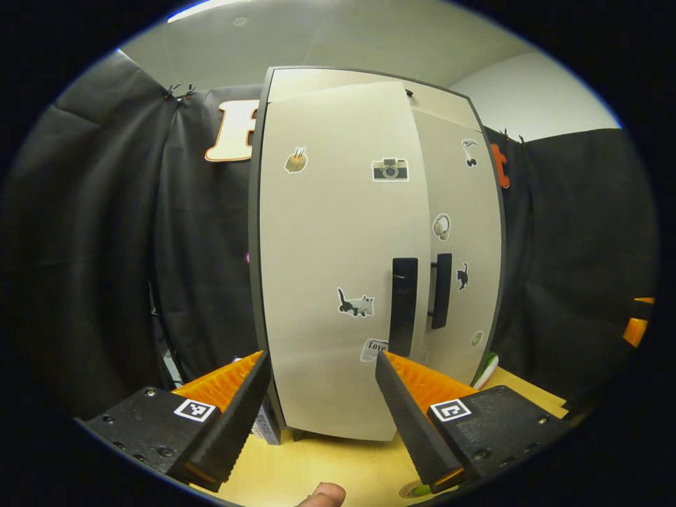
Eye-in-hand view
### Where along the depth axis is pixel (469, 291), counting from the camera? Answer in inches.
14.0 in

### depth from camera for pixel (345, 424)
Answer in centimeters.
32.8 cm

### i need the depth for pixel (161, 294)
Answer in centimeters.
55.4 cm

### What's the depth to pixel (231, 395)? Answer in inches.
3.2 in

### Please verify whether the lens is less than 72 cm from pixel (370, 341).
yep

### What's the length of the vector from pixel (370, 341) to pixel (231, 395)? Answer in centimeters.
24.2 cm

